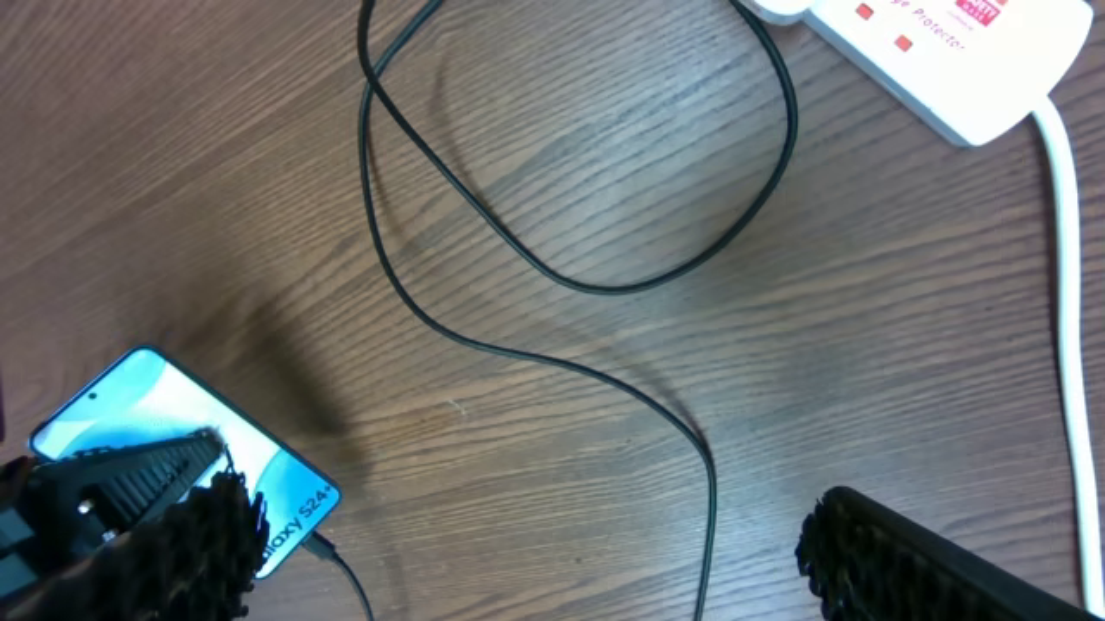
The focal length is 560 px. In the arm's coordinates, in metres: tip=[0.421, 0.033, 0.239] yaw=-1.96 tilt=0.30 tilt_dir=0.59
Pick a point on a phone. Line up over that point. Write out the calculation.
Phone: at (144, 404)
Where the gripper would land: (655, 262)
Gap right in the image ≈ -0.272 m
Gap up in the image ≈ -0.078 m
Image right, in the arm's axes = (cos(yaw), sin(yaw)) = (cos(-1.96), sin(-1.96)) = (-0.379, -0.925)
Image up, in the arm's axes = (-sin(yaw), cos(yaw)) = (0.925, -0.379)
Move = gap right * image right + gap up * image up = -0.272 * (-0.379, -0.925) + (-0.078) * (0.925, -0.379) = (0.031, 0.281) m
New position = tip + move = (0.421, 0.033) + (0.031, 0.281) = (0.452, 0.314) m
Distance to move = sqrt(0.031^2 + 0.281^2) = 0.283 m
Already lined up (within 0.02 m)? 0.283 >= 0.02, so no
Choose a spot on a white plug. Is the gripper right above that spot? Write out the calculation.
White plug: at (969, 57)
Where the gripper would land: (655, 262)
Gap right in the image ≈ 0.131 m
Gap up in the image ≈ 0.102 m
Image right, in the arm's axes = (cos(yaw), sin(yaw)) = (cos(-1.96), sin(-1.96)) = (-0.379, -0.925)
Image up, in the arm's axes = (-sin(yaw), cos(yaw)) = (0.925, -0.379)
Move = gap right * image right + gap up * image up = 0.131 * (-0.379, -0.925) + 0.102 * (0.925, -0.379) = (0.045, -0.160) m
New position = tip + move = (0.421, 0.033) + (0.045, -0.160) = (0.466, -0.127) m
Distance to move = sqrt(0.045^2 + (-0.160)^2) = 0.166 m
Lined up (within 0.02 m)? 0.166 >= 0.02, so no
